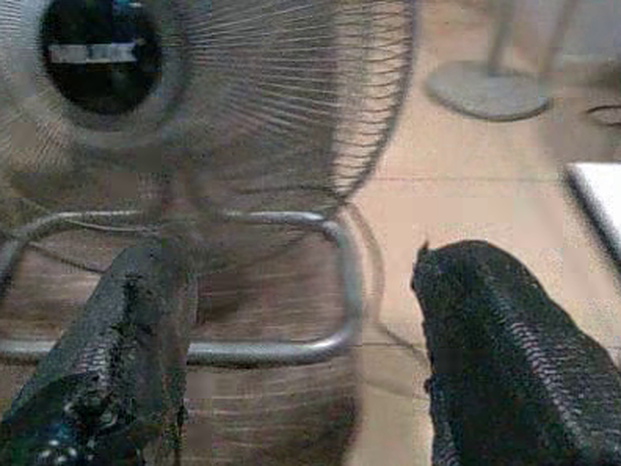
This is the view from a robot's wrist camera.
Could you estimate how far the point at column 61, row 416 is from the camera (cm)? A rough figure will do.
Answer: The camera is 6 cm from the point at column 61, row 416.
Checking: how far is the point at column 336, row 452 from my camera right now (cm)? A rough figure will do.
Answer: Approximately 62 cm.
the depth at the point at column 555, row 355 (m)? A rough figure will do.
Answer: That's 0.07 m.
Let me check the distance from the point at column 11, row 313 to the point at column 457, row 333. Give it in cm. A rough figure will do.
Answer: Roughly 67 cm in a straight line.
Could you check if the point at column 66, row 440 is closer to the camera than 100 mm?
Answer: Yes
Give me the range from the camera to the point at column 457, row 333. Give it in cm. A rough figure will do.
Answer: Looks like 8 cm.
